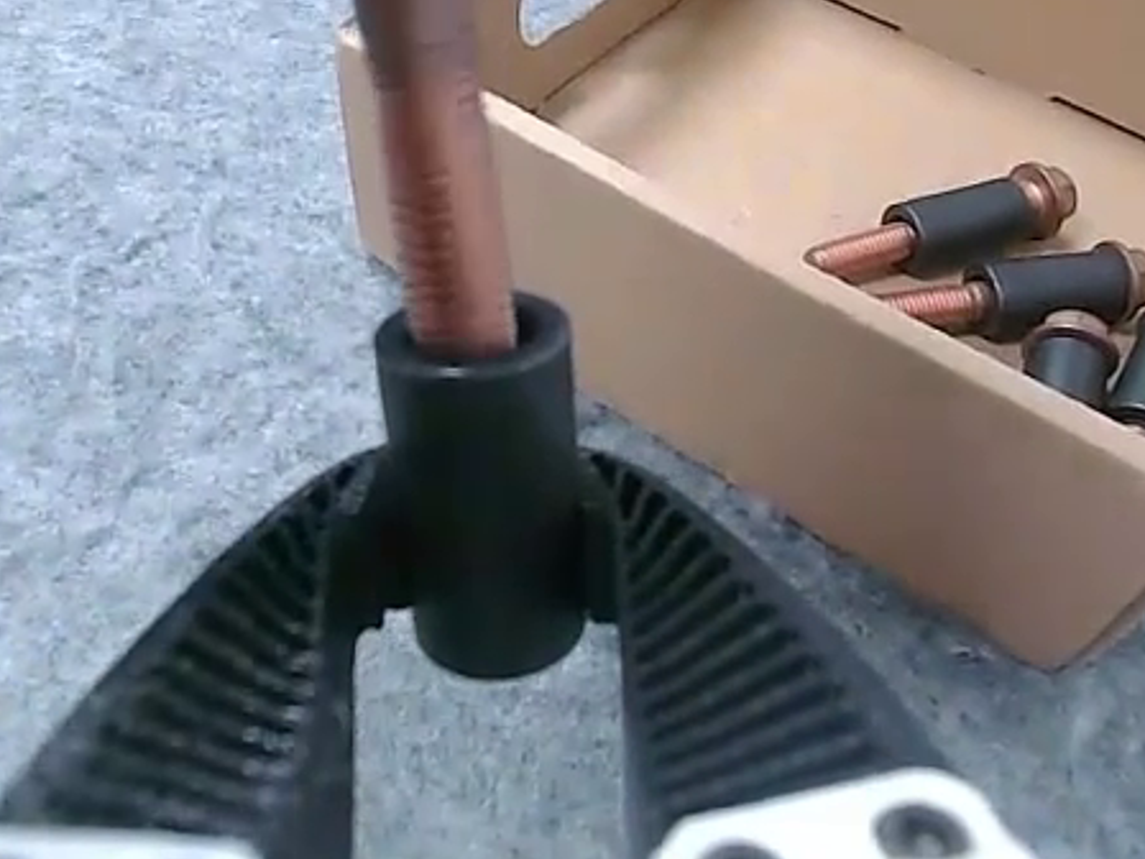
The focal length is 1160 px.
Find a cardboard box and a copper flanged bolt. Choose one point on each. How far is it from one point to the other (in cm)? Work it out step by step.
Cardboard box: at (872, 3), depth: about 37.1 cm
Copper flanged bolt: at (934, 233), depth: about 28.8 cm
Gap in the image plane: about 7.9 cm
Depth gap = 37.1 - 28.8 = 8.3 cm
Distance = sqrt(gap in the image plane^2 + depth gap^2) = sqrt(7.9^2 + 8.3^2) = 11.5 cm
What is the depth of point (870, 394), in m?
0.218
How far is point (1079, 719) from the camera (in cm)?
22.5
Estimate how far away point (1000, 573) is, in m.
0.225
